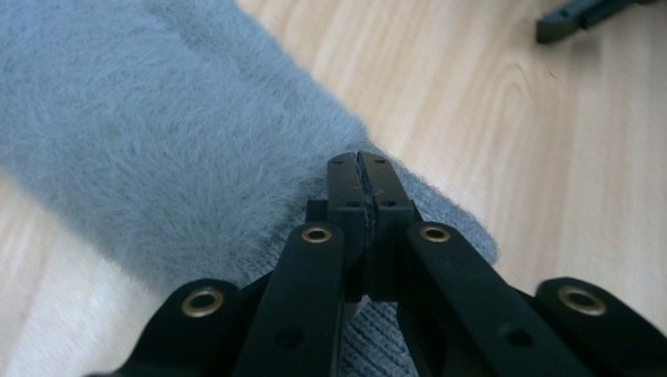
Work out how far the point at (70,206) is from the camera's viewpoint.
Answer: ~10.3cm
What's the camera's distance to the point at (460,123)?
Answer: ~15.9cm
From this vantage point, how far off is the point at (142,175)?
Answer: ~11.1cm
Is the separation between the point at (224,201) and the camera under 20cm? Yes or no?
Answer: yes
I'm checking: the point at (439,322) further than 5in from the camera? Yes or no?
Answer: no
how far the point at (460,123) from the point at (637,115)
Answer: ~10.5cm
